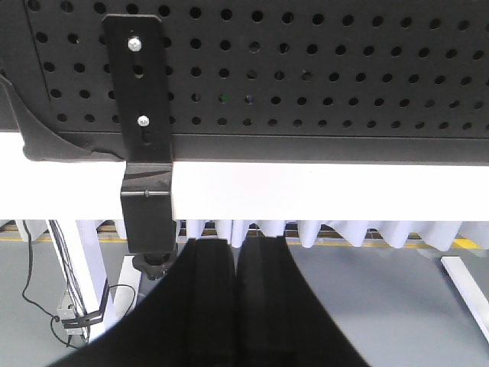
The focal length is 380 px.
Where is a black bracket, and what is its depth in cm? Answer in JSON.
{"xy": [133, 36], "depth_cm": 20.5}
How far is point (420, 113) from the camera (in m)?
0.246
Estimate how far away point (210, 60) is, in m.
0.220
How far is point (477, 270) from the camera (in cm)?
130.3
